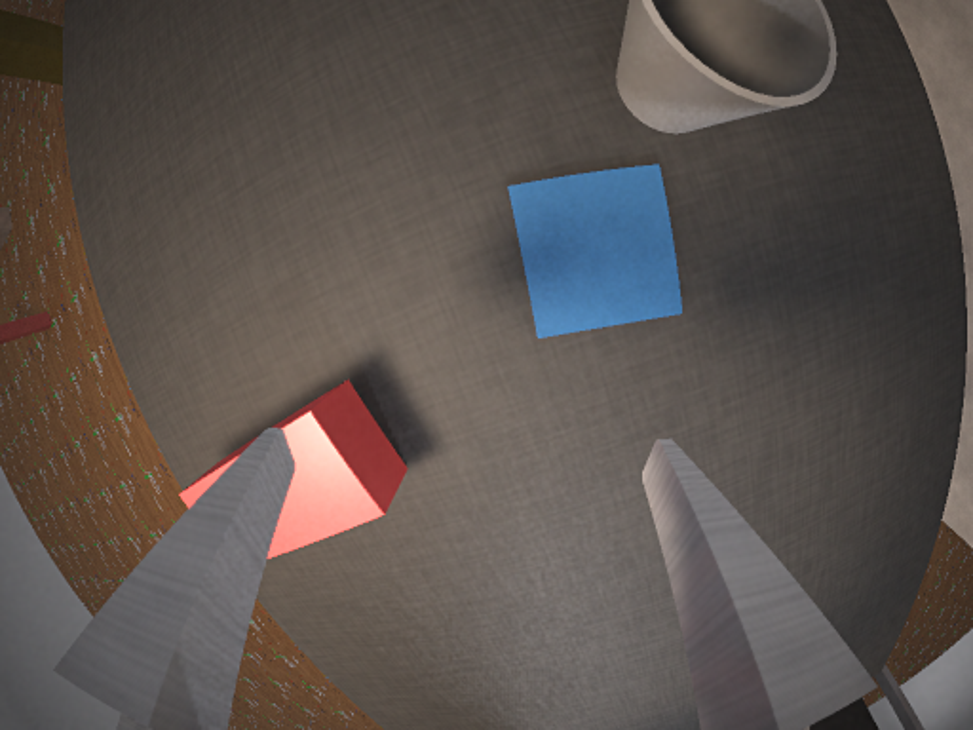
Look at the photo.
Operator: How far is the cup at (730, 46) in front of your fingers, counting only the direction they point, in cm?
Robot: Around 10.0 centimetres forward.
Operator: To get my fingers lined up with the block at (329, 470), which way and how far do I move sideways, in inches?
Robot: Should be 2.6 inches left.
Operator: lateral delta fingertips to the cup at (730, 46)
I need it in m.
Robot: Approximately 0.112 metres right.
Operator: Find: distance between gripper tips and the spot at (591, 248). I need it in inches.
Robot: Around 4.5 inches, I'd say.
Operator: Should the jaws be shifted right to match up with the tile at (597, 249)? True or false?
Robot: true
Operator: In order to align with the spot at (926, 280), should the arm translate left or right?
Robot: Confirmed: right.
